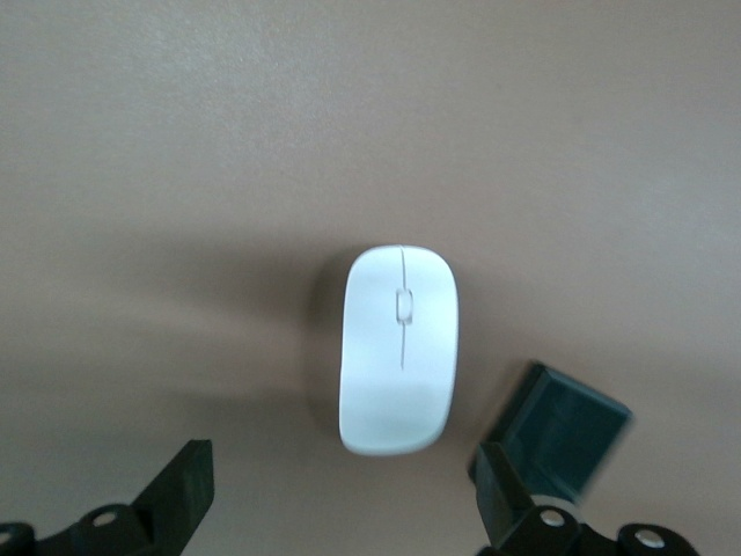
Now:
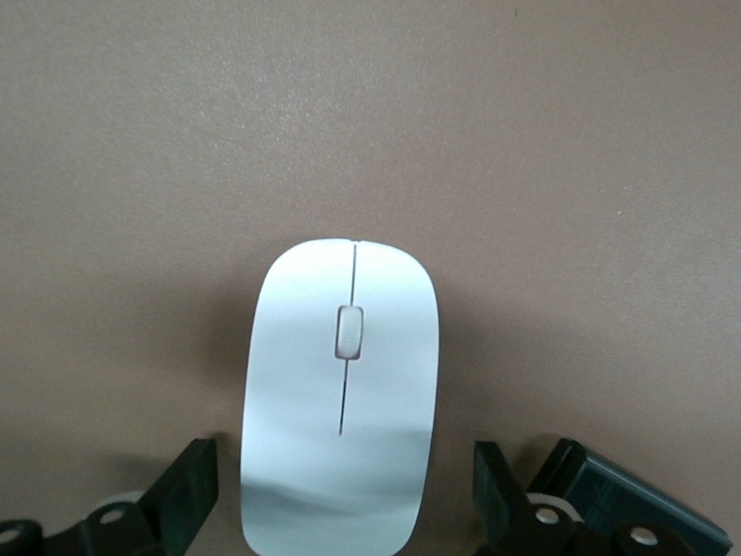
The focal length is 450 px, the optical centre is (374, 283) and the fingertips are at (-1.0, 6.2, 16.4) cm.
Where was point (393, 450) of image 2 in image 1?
[432, 378]
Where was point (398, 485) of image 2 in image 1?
[435, 399]
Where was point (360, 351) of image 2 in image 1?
[412, 318]
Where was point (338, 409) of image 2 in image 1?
[400, 354]
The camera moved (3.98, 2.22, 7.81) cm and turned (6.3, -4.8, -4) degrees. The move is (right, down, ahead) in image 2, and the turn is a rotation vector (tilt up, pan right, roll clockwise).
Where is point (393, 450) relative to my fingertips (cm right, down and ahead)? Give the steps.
In image 1: (432, 378)
Lens distortion: small
Corrected for the turn = (432, 378) rotated by (-6.3, 4.8, 4) degrees = (464, 438)
Disparity in x = 464 - 393 = 71 px
Pixels from centre = 464 - 374 = 90 px
Depth = (focal length * move right - pixels from centre * move ahead) / disparity = (450 * 3.98 - 90 * 7.81) / 71 = (1791 - 702.9) / 71 = 1088.1 / 71 = 15.3 cm
Right of the camera = (x - centre x) * depth / focal length = (393 - 374) * 15.3 / 450 = 0.6 cm
Down from the camera = (y - centre y) * depth / focal length = (450 - 283) * 15.3 / 450 = 5.7 cm
From the fingertips = (right, down, depth) - fingertips = (0.6, 5.7, 15.3) - (-1.0, 6.2, 16.4) = (1.6, -0.5, -1.1) cm
Between the fingers? yes
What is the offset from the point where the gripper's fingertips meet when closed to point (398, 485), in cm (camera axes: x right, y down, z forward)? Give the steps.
In image 1: (435, 399)
Lens distortion: small
Corrected for the turn = (435, 399) rotated by (-6.3, 4.8, 4) degrees = (466, 461)
Disparity in x = 466 - 398 = 68 px
Pixels from centre = 466 - 374 = 92 px
Depth = (focal length * move right - pixels from centre * move ahead) / disparity = (450 * 3.98 - 92 * 7.81) / 68 = (1791 - 718.52) / 68 = 1072.48 / 68 = 15.8 cm
Right of the camera = (x - centre x) * depth / focal length = (398 - 374) * 15.8 / 450 = 0.8 cm
Down from the camera = (y - centre y) * depth / focal length = (485 - 283) * 15.8 / 450 = 7.1 cm
From the fingertips = (right, down, depth) - fingertips = (0.8, 7.1, 15.8) - (-1.0, 6.2, 16.4) = (1.8, 0.9, -0.6) cm
Between the fingers? yes
